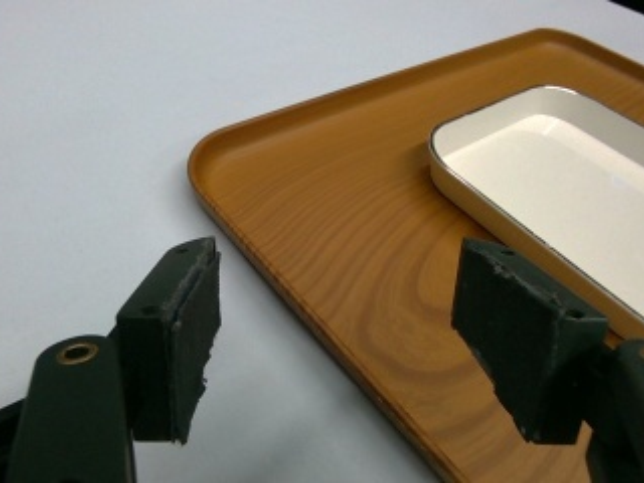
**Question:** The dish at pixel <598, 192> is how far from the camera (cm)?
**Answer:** I'd say 25.8 cm.

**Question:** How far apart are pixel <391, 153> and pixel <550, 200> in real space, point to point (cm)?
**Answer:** ~9.0 cm

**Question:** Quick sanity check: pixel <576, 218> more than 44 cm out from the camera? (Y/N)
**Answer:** N.

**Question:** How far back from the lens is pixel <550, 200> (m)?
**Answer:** Roughly 0.245 m.

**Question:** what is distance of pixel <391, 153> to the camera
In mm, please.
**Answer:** Roughly 250 mm from the viewpoint.

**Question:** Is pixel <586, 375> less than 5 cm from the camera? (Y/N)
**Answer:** N.

